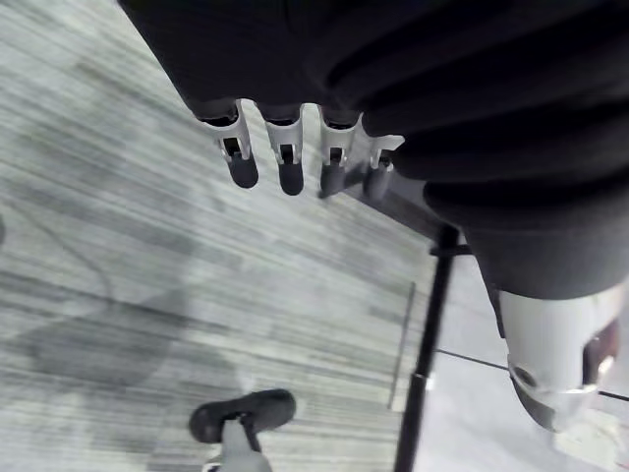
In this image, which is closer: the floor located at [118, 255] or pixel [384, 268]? Closer: the floor located at [118, 255]
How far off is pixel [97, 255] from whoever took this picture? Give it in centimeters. 49.0 cm, roughly.
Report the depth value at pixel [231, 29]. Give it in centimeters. It's 6.2 cm away.
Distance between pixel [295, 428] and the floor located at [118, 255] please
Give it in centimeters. Close to 48.2 cm.
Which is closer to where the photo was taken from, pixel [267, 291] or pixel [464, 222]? I'd say pixel [464, 222].
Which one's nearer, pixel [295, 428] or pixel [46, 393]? It's pixel [46, 393].
